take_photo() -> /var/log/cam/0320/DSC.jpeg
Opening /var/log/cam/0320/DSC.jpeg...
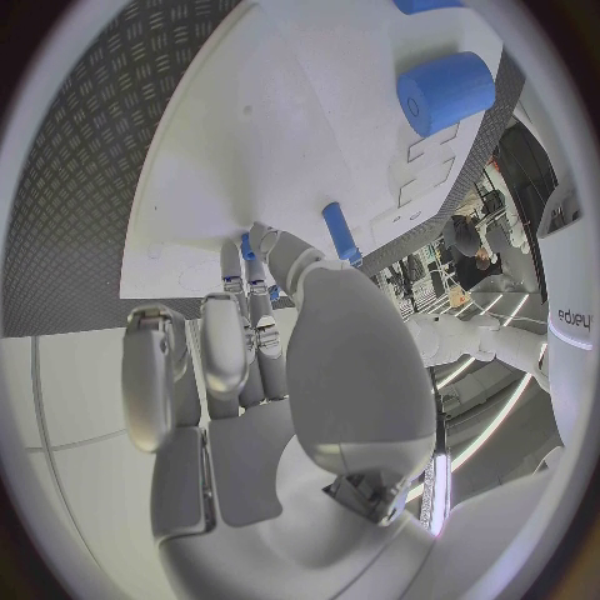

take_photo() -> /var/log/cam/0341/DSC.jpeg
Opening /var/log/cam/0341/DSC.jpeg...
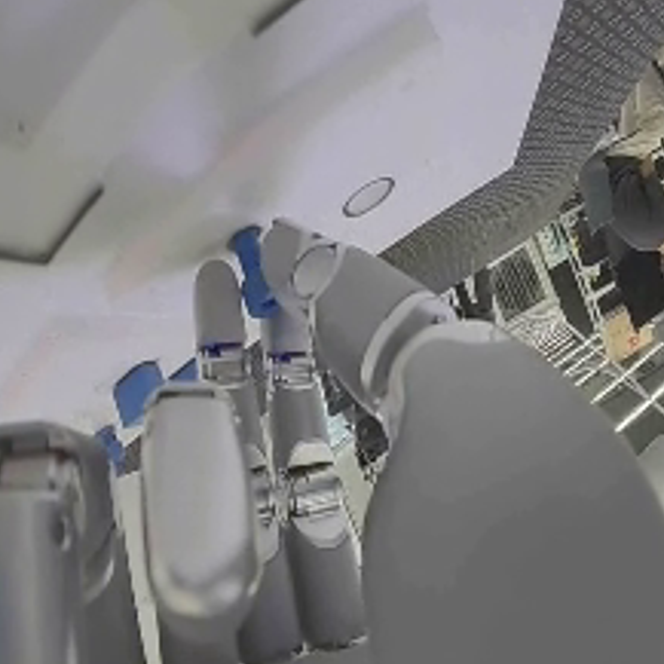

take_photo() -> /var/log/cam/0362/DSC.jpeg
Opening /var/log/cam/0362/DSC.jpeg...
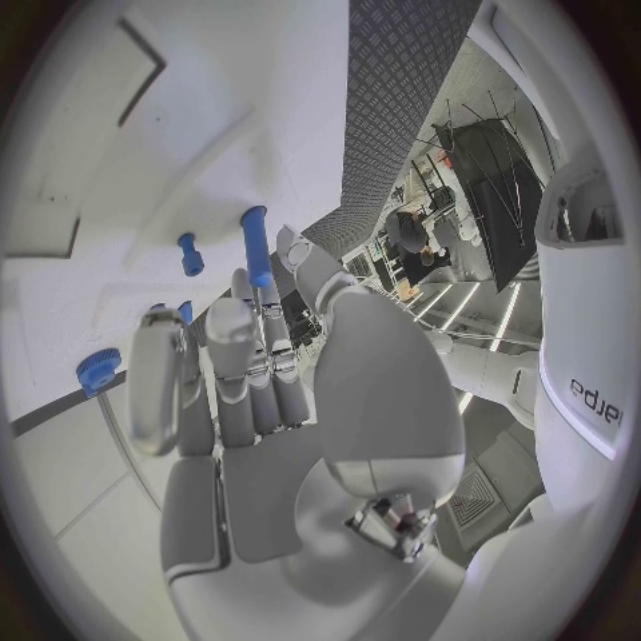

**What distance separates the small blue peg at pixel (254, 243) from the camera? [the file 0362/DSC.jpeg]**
4.4 in.

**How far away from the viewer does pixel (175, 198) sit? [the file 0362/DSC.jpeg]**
2.6 in.

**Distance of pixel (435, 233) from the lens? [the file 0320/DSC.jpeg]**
17.2 in.

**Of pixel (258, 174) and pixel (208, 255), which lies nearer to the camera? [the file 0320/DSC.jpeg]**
Pixel (258, 174).

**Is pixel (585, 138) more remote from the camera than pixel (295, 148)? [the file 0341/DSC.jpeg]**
Yes.

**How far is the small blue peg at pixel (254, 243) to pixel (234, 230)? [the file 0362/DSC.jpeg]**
1.2 in.

